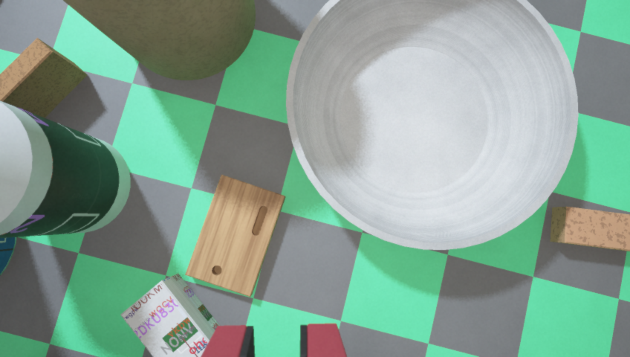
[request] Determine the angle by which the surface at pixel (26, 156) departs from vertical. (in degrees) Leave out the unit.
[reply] 33
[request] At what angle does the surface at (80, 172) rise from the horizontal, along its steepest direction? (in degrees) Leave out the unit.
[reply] 90
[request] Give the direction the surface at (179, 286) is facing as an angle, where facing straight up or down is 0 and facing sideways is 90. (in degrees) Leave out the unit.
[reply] 90
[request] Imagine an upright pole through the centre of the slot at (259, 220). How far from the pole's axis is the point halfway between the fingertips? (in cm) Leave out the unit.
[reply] 5
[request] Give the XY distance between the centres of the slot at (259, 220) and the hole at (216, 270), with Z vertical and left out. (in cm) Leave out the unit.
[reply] 4
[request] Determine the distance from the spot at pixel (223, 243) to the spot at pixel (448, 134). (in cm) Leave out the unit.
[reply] 15
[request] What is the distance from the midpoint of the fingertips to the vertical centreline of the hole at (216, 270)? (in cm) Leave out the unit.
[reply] 4
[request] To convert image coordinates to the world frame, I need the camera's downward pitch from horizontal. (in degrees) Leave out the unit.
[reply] 84
